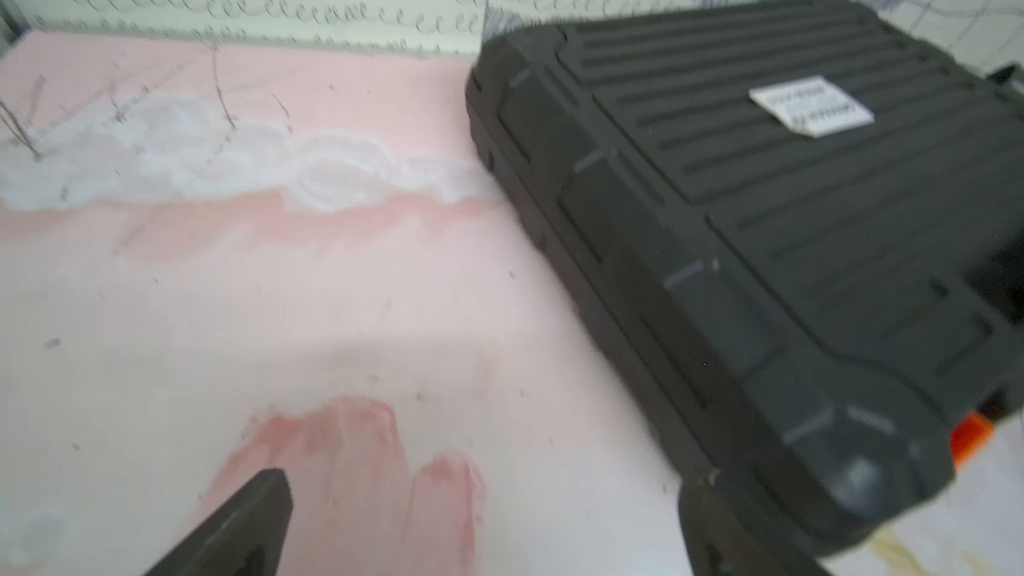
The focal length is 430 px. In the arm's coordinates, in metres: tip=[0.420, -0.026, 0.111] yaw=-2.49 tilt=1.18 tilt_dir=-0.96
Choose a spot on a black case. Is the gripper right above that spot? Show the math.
Black case: pixel (826, 293)
Spot straight below the gripper: (460, 555)
Error right in the picture: about 0.134 m
Error up in the picture: about 0.072 m
Picture right, in the arm's axes = (cos(yaw), sin(yaw)) = (cos(-2.49), sin(-2.49)) = (-0.795, -0.606)
Picture up, in the arm's axes = (-sin(yaw), cos(yaw)) = (0.606, -0.795)
Move = error right * picture right + error up * picture up = 0.134 * (-0.795, -0.606) + 0.072 * (0.606, -0.795) = (-0.063, -0.138) m
Target = tip + move = (0.420, -0.026) + (-0.063, -0.138) = (0.357, -0.164) m
Length of the move = sqrt((-0.063)^2 + (-0.138)^2) = 0.152 m
Lined up (within 0.02 m)? 0.152 >= 0.02, so no
